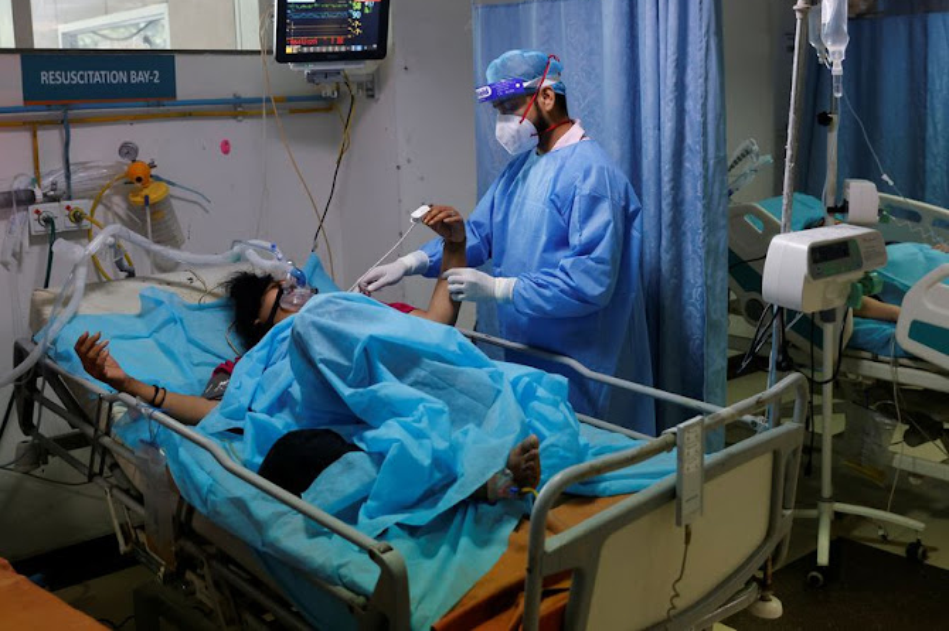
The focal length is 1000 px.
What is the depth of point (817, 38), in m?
2.697
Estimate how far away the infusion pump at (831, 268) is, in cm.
249.8
